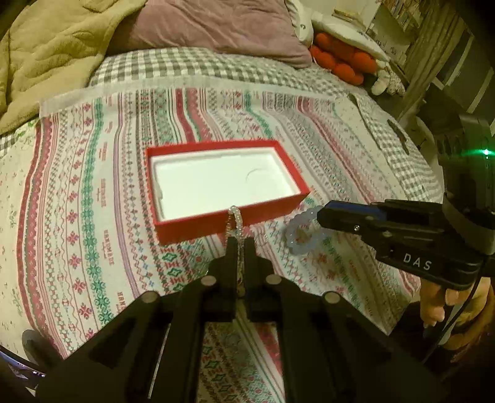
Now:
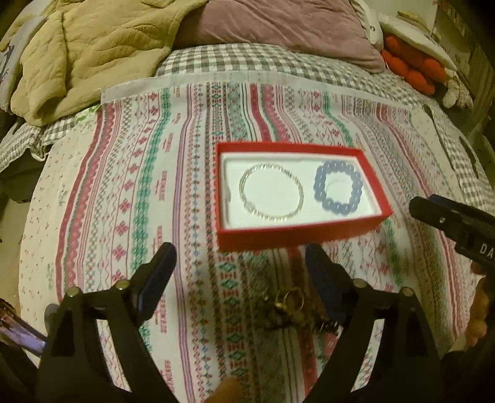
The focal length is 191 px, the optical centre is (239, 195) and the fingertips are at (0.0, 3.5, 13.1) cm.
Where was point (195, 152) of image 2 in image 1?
[128, 158]
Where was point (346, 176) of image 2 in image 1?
[265, 165]
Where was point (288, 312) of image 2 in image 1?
[235, 287]
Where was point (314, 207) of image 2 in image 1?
[238, 194]
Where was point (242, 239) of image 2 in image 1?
[176, 229]
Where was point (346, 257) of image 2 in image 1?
[274, 235]
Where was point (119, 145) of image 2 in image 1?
[59, 158]
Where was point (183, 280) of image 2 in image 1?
[134, 275]
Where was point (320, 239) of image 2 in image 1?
[247, 222]
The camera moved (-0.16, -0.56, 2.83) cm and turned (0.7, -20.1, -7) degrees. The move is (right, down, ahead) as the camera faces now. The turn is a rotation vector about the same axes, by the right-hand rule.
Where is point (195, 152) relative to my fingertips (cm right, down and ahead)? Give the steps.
Same point in image 1: (128, 158)
Lens distortion: too large to triangulate
Depth ≈ 24.1 cm
Right of the camera ≈ -5.8 cm
Down from the camera ≈ -5.7 cm
From the fingertips = (right, down, depth) - fingertips = (-5.8, -5.7, 24.1) - (0.0, 3.5, 13.1) = (-5.8, -9.2, 11.0) cm
Between the fingers? no
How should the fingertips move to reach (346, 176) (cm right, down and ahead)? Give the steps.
Same point in image 1: (265, 165)
Lens distortion: too large to triangulate
Depth ≈ 19.3 cm
Right of the camera ≈ 12.2 cm
Down from the camera ≈ -2.2 cm
From the fingertips = (right, down, depth) - fingertips = (12.2, -2.2, 19.3) - (0.0, 3.5, 13.1) = (12.2, -5.7, 6.2) cm
Between the fingers? no
